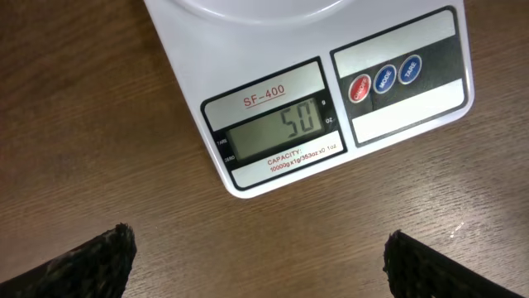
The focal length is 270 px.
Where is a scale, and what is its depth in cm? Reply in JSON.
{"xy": [318, 79], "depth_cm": 14.5}
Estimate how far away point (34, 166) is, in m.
0.170
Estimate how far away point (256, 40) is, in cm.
13.8
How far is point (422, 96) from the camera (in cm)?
15.1
